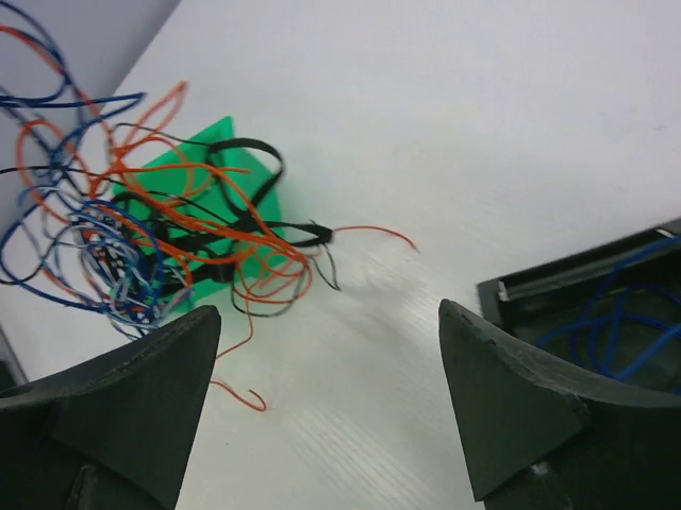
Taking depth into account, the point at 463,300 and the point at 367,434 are 11.5 cm apart.
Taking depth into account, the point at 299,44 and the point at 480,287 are 36.0 cm apart.
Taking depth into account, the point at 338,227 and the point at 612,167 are 20.5 cm apart.
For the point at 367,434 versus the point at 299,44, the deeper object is the point at 299,44.
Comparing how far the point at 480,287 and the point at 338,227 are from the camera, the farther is the point at 338,227.
